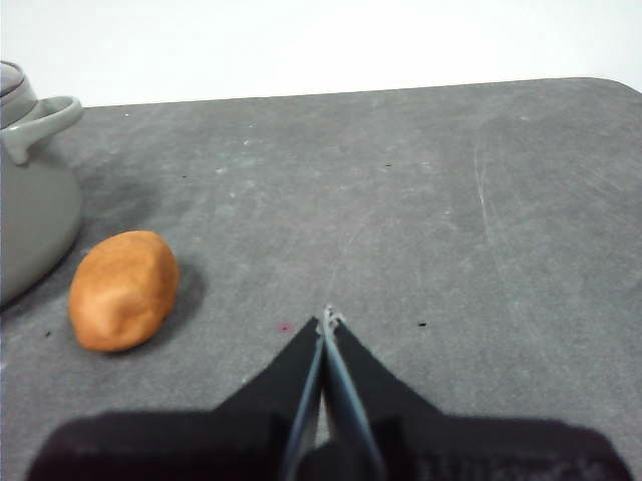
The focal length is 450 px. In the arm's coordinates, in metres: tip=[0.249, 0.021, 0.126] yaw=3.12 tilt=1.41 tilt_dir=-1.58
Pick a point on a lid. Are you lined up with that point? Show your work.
Lid: pixel (12, 75)
Going straight down, the gripper lands: below the picture
Error right in the picture: about -0.229 m
Error up in the picture: about 0.242 m
Picture right, in the arm's axes = (cos(yaw), sin(yaw)) = (cos(3.12), sin(3.12)) = (-1.000, 0.022)
Picture up, in the arm's axes = (-sin(yaw), cos(yaw)) = (-0.022, -1.000)
Move = error right * picture right + error up * picture up = -0.229 * (-1.000, 0.022) + 0.242 * (-0.022, -1.000) = (0.224, -0.247) m
New position = tip + move = (0.249, 0.021) + (0.224, -0.247) = (0.473, -0.226) m
Length of the move = sqrt(0.224^2 + (-0.247)^2) = 0.333 m
Lined up (within 0.02 m)? 0.333 >= 0.02, so no
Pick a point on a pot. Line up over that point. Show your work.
Pot: pixel (41, 189)
Going straight down, the gripper lands: below the picture
Error right in the picture: about -0.206 m
Error up in the picture: about 0.195 m
Picture right, in the arm's axes = (cos(yaw), sin(yaw)) = (cos(3.12), sin(3.12)) = (-1.000, 0.022)
Picture up, in the arm's axes = (-sin(yaw), cos(yaw)) = (-0.022, -1.000)
Move = error right * picture right + error up * picture up = -0.206 * (-1.000, 0.022) + 0.195 * (-0.022, -1.000) = (0.202, -0.200) m
New position = tip + move = (0.249, 0.021) + (0.202, -0.200) = (0.451, -0.179) m
Length of the move = sqrt(0.202^2 + (-0.200)^2) = 0.284 m
Lined up already (within 0.02 m)? 0.284 >= 0.02, so no
